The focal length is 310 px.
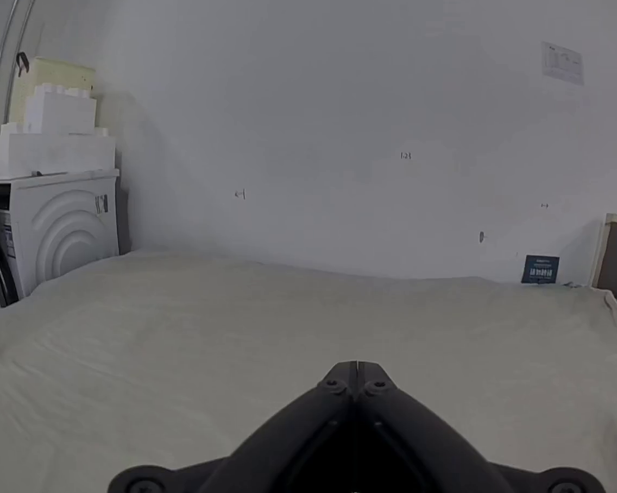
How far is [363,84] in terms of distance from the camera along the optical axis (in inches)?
41.22

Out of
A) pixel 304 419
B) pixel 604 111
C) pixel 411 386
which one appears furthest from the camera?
pixel 604 111

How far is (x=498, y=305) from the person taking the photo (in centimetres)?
83.6

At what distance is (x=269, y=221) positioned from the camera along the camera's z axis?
124.4 centimetres

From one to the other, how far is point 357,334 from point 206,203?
897 millimetres

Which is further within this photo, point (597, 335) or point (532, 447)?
point (597, 335)

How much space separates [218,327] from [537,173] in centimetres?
125.1

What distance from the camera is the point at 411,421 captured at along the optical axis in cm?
7.1

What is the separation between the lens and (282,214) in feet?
4.02

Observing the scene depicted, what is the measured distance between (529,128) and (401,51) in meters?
0.60

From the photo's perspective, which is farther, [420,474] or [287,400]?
[287,400]

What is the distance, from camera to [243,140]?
3.912 ft

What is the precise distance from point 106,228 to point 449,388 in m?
1.40

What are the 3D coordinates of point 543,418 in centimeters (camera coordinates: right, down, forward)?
(39.8, 31.7, 37.8)

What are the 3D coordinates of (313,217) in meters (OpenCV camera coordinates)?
(0.017, -0.113, 1.203)

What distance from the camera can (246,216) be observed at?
1.26 meters

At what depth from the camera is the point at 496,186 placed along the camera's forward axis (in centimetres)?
102.5

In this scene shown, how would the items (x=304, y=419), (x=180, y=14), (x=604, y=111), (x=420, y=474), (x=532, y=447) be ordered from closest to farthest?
(x=420, y=474) < (x=304, y=419) < (x=532, y=447) < (x=604, y=111) < (x=180, y=14)

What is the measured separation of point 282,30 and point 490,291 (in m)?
1.30

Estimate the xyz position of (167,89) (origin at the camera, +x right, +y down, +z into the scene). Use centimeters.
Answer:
(-67.2, -69.8, 121.5)

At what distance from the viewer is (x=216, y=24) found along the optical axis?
110.0cm

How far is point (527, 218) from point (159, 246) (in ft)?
5.29
